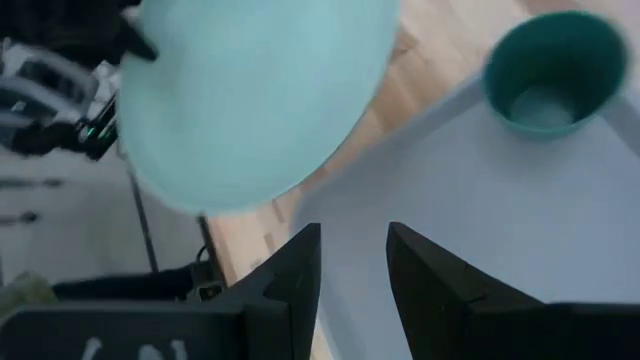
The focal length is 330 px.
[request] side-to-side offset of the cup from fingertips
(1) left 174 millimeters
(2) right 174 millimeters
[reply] (2) right 174 millimeters
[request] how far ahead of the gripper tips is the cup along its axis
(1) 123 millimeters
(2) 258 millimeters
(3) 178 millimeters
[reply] (3) 178 millimeters
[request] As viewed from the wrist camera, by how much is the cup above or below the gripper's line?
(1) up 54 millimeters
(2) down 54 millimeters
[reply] (1) up 54 millimeters
